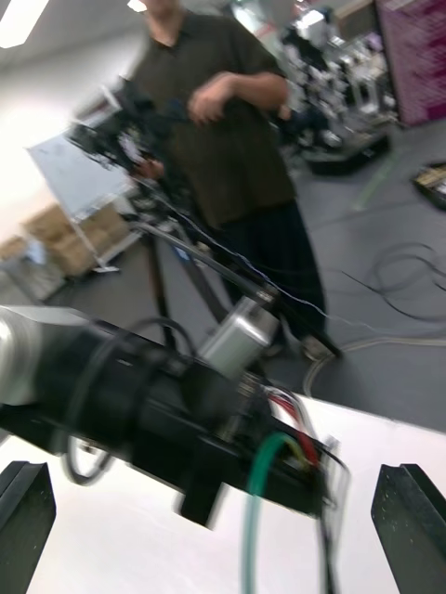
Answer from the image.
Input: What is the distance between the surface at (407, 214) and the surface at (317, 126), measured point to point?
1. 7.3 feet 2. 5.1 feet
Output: 1. 7.3 feet
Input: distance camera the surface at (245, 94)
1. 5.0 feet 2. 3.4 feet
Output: 2. 3.4 feet
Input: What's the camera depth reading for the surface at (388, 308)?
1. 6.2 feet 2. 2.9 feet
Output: 1. 6.2 feet
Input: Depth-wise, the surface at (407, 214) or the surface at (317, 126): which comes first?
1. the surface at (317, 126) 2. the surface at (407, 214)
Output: 2. the surface at (407, 214)
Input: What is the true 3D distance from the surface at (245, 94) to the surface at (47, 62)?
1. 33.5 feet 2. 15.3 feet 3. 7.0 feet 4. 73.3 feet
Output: 2. 15.3 feet
